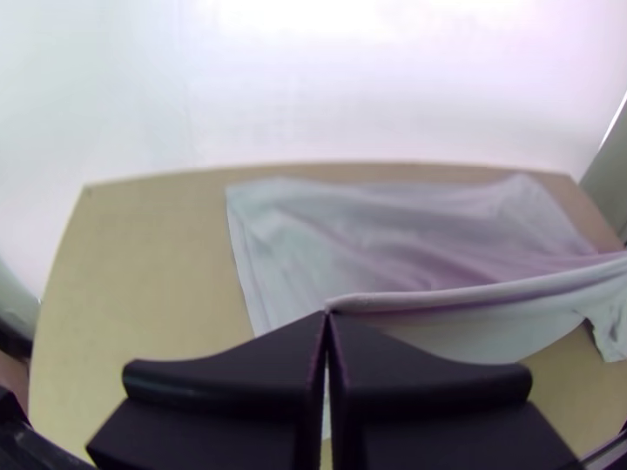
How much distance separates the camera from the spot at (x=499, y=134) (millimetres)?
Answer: 567mm
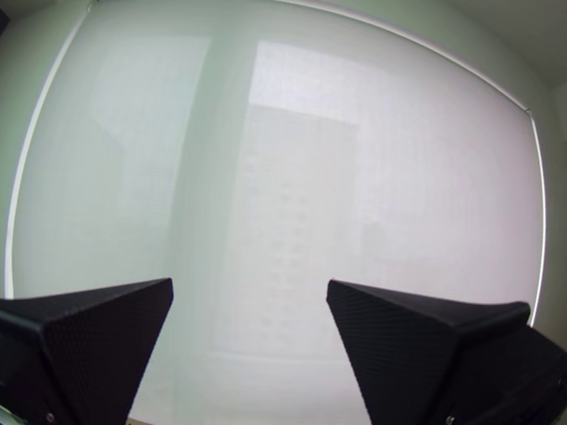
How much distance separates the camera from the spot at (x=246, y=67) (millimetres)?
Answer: 594mm
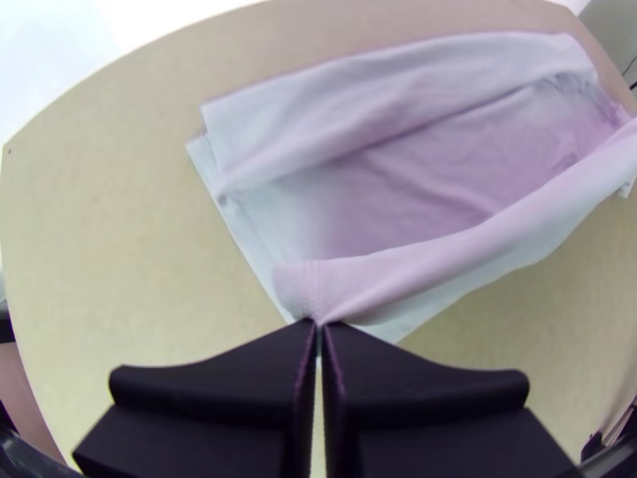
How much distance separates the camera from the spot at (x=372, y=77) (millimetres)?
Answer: 283mm
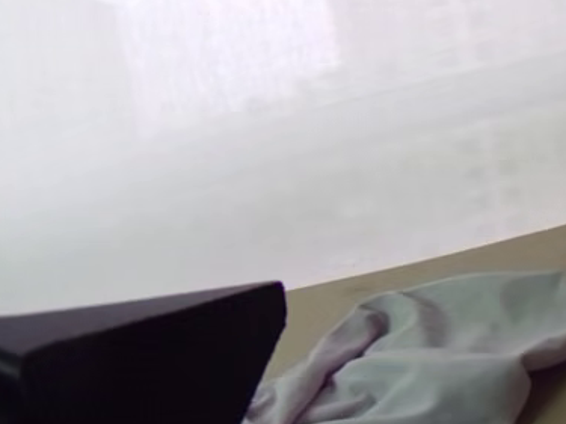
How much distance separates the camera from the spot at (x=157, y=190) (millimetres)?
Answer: 636mm
